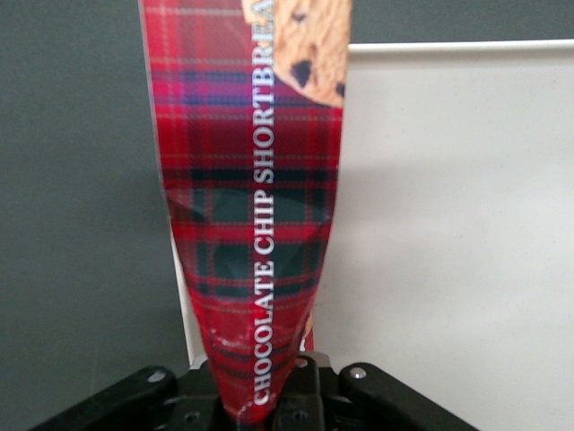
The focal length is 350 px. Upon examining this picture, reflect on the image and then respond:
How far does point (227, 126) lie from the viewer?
64 mm

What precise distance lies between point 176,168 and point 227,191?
1.1 cm

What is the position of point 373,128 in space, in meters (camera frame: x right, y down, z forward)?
(0.041, -0.045, 0.171)

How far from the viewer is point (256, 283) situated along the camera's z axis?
0.07 m

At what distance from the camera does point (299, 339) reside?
0.08 meters

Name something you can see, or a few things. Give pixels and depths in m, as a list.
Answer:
- tray (448, 225): 0.188 m

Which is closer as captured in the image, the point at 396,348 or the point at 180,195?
the point at 180,195

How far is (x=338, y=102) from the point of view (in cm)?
6.4

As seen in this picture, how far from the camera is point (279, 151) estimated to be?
0.07m

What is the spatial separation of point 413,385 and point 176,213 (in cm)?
21.2

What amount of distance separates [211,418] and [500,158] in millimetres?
177

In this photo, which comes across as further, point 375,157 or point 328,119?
point 375,157

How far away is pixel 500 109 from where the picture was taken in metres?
0.17

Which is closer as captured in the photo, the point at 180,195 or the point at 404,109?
the point at 180,195

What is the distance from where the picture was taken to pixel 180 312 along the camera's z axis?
0.20m

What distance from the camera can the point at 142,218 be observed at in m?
0.18

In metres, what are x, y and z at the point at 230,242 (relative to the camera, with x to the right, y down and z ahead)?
(-0.012, 0.005, 0.070)

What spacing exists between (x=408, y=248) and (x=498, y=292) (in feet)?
0.21
